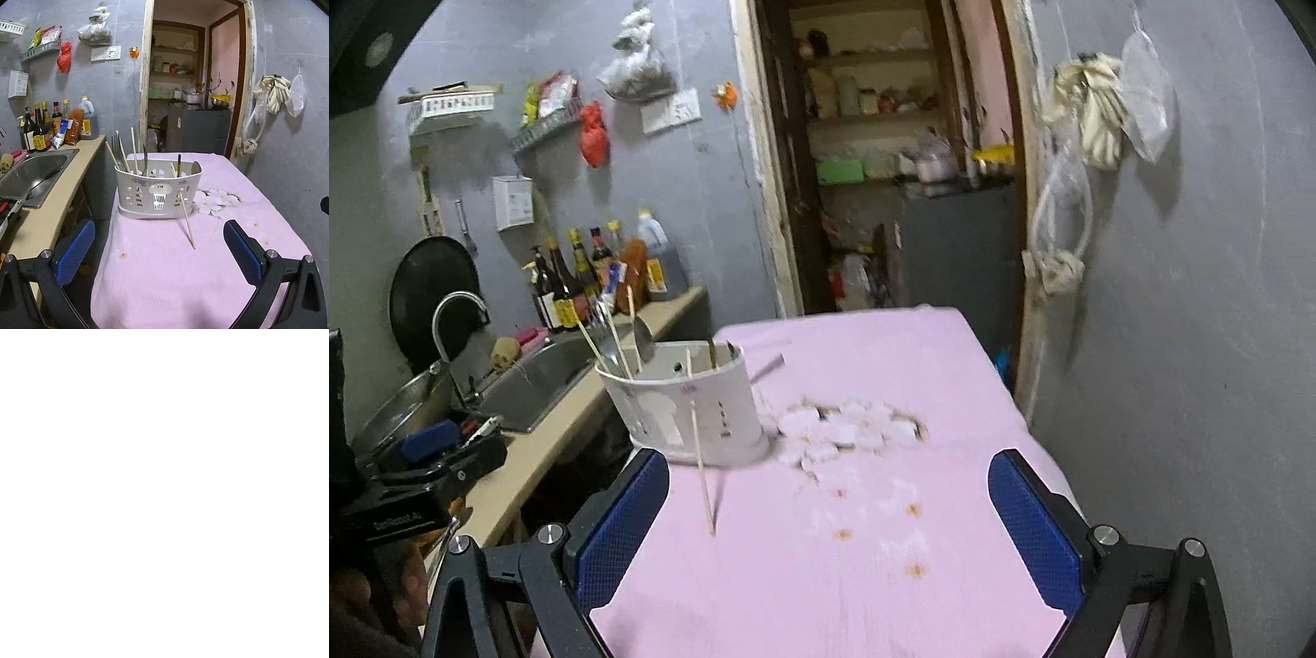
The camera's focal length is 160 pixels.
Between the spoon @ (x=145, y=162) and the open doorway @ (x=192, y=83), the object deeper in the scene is the open doorway.
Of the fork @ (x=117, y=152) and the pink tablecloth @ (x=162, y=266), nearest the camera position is the pink tablecloth.
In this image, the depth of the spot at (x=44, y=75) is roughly 63 centimeters.
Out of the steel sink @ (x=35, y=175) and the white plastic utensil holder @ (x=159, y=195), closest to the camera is the white plastic utensil holder.
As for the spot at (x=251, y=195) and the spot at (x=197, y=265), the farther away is the spot at (x=251, y=195).
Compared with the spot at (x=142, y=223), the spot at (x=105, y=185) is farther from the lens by 72 centimeters.
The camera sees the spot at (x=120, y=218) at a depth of 35 centimeters.
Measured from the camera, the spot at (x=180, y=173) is 37 centimeters away.
